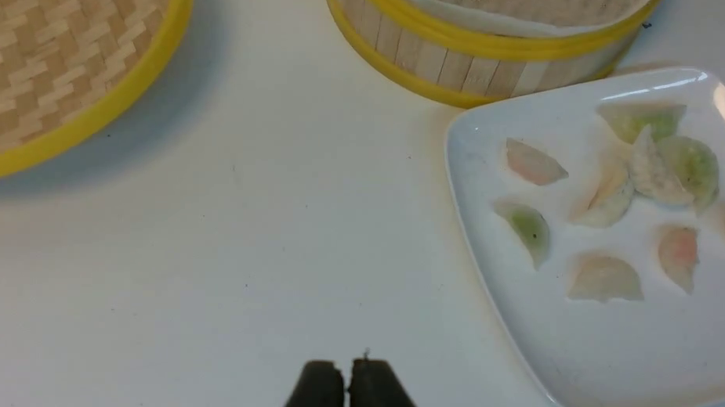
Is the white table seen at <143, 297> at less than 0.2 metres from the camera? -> no
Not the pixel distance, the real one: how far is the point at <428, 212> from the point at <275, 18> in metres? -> 0.204 metres
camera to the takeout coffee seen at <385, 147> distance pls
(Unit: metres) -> not in frame
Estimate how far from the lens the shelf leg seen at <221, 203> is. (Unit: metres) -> no shelf leg in this image
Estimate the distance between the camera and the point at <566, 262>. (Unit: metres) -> 0.484 metres
